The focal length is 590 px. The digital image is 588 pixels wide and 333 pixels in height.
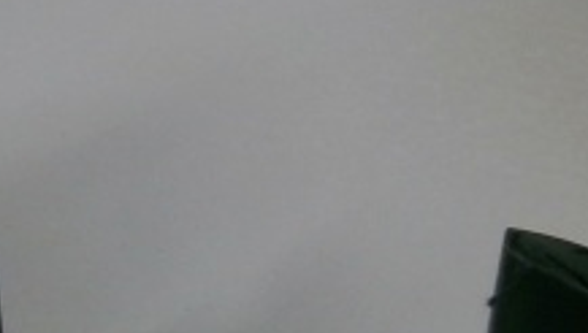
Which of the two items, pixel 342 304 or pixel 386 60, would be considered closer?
pixel 342 304

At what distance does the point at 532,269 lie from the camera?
9.0cm

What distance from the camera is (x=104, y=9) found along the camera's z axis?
212 millimetres

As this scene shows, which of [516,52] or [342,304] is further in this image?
[516,52]

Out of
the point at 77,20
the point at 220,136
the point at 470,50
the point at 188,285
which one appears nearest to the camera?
the point at 188,285

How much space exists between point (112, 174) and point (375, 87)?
0.096m

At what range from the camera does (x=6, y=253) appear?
0.465 feet

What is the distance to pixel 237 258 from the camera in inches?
6.14

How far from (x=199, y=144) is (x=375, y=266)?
63 millimetres

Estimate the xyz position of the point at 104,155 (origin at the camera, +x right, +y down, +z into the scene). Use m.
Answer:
(-0.056, -0.003, 0.169)

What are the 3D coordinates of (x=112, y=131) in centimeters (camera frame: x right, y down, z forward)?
(-5.6, -1.1, 17.6)

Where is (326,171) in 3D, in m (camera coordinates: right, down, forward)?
(0.009, 0.002, 0.183)

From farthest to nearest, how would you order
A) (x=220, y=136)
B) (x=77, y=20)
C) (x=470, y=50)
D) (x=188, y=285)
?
(x=470, y=50) > (x=77, y=20) > (x=220, y=136) > (x=188, y=285)

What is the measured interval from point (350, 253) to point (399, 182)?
32 millimetres

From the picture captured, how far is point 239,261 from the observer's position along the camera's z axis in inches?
6.13

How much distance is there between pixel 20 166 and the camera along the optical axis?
0.160m

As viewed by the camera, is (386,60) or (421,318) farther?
(386,60)

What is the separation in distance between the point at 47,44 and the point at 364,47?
112 millimetres

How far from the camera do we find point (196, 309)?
0.471ft

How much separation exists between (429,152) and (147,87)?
0.092m

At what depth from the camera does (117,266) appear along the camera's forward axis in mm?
146

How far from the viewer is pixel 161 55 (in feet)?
0.663
